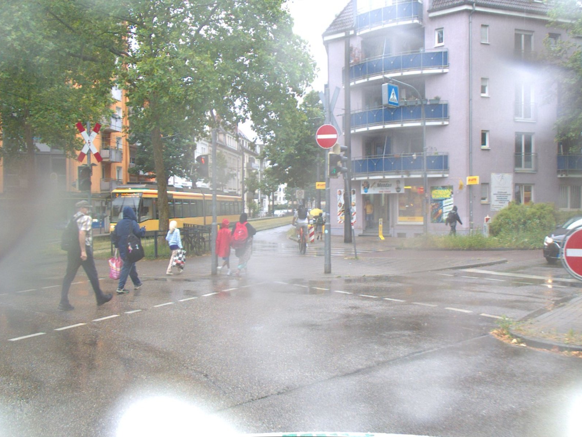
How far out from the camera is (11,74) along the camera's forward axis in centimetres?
1908

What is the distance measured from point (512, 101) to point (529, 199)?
27798 millimetres

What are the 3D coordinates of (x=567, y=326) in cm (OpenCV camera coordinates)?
(338, 126, 716)

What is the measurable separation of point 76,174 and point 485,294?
46094 mm

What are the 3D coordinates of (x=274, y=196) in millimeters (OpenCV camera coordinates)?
(-420, -550, 15138)

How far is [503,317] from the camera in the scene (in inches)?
289

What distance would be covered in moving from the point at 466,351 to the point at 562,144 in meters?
2.74

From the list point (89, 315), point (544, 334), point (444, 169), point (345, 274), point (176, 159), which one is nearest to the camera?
point (544, 334)

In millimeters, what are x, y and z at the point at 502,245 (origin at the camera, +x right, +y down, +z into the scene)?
(2682, 334, 7432)

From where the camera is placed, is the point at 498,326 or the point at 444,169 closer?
the point at 498,326

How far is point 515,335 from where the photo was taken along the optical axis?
24.1ft

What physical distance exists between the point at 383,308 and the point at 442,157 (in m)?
24.5

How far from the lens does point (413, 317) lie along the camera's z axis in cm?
847

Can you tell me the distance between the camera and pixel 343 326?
8015 mm

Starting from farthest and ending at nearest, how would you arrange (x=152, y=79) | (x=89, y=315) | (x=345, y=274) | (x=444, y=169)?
(x=444, y=169) > (x=152, y=79) > (x=345, y=274) > (x=89, y=315)

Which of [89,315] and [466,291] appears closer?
[466,291]

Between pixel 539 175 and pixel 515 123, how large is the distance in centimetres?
2772

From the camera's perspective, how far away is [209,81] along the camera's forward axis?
57.5 ft

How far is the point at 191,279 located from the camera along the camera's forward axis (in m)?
14.8

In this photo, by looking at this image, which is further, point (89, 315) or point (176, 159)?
point (176, 159)

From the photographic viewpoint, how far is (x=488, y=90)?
1273 inches

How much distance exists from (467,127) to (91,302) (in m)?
26.1

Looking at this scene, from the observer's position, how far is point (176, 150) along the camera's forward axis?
186 ft
